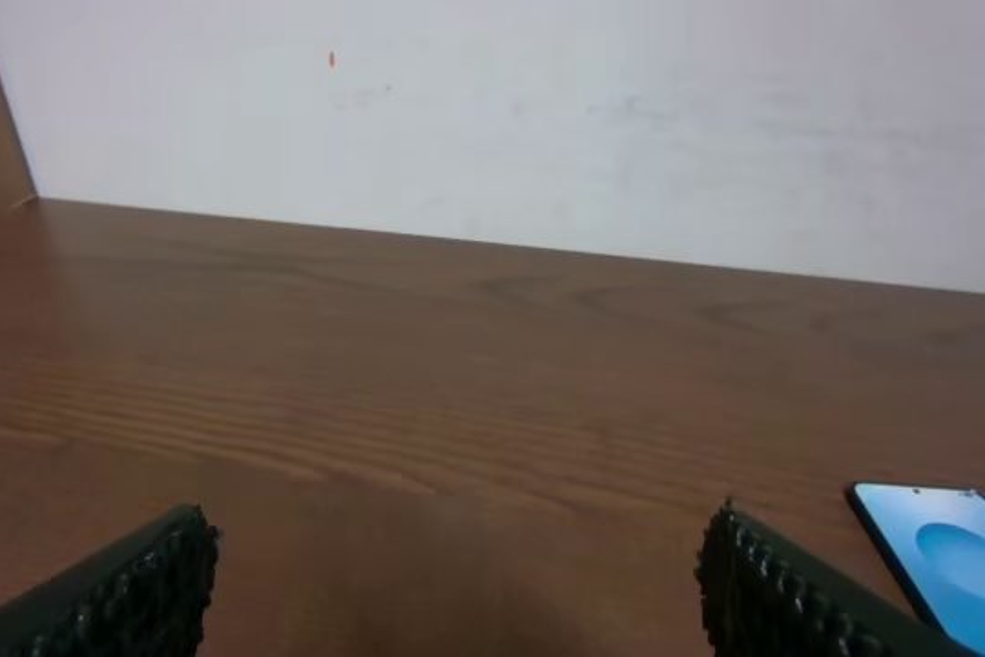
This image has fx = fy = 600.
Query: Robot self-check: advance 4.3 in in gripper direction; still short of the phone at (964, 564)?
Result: yes
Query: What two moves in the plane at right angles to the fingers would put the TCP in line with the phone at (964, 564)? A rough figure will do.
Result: 10 in right and 6 in down
